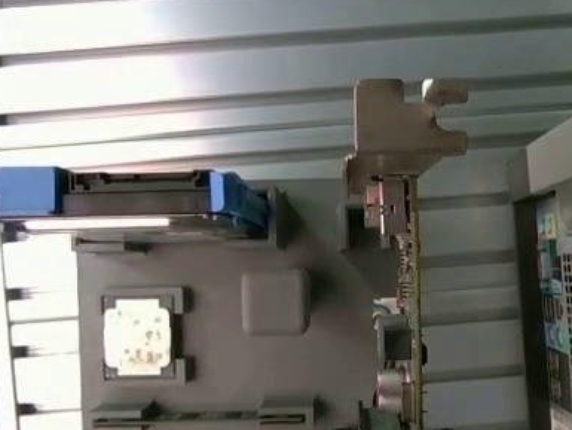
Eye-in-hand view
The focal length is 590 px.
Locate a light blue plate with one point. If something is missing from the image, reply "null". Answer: null
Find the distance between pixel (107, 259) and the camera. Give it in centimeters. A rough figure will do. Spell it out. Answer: Forty-one centimetres.
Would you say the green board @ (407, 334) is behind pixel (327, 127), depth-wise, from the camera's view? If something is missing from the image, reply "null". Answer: Nope.
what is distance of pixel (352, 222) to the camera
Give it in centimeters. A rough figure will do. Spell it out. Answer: Thirty-seven centimetres.
